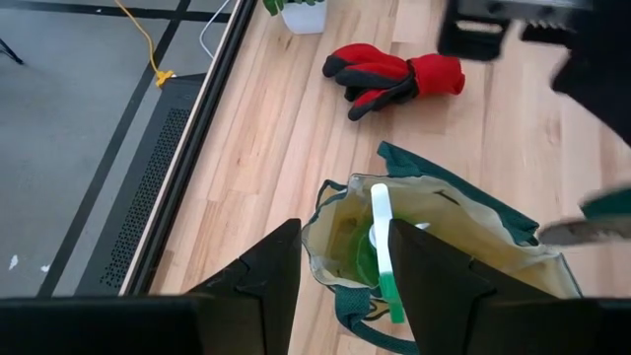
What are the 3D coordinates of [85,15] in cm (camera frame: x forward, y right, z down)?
(187.0, -138.1, -98.0)

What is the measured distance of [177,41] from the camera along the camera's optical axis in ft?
5.488

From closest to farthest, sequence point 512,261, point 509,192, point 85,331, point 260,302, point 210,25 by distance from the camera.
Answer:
point 85,331 < point 260,302 < point 512,261 < point 509,192 < point 210,25

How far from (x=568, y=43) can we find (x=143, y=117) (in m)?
1.712

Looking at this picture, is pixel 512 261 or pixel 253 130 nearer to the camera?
pixel 512 261

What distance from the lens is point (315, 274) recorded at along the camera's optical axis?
0.795ft

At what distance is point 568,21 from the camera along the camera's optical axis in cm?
13.5

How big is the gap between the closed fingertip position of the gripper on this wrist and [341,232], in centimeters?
15.1

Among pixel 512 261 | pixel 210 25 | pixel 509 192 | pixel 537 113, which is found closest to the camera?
pixel 512 261

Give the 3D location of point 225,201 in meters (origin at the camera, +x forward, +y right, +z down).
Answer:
(0.437, -0.127, 0.029)

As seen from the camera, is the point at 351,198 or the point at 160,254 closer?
the point at 351,198

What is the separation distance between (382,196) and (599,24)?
15.4 cm

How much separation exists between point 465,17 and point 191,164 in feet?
1.321

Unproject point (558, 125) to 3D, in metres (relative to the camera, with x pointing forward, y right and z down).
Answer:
(0.403, 0.307, -0.070)

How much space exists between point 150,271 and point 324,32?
437 millimetres

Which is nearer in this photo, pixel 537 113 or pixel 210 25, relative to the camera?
pixel 537 113

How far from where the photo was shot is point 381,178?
26.2 centimetres

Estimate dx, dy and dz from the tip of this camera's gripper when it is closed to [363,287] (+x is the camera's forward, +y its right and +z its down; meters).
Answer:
(0.117, 0.022, 0.057)

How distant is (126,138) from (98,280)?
112.1 centimetres

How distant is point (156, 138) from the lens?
0.683 m

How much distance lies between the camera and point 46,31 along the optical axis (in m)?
1.870

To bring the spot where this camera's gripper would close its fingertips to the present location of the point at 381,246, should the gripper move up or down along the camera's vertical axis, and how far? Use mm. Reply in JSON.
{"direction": "down", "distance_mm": 25}

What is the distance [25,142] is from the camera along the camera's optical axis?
161.2cm

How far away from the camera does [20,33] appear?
189.3cm

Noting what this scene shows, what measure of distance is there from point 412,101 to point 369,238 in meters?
0.264

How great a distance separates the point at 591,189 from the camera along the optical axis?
1.216 feet

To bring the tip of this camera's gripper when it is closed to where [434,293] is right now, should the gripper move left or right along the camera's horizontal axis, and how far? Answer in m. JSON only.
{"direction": "right", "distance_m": 0.017}
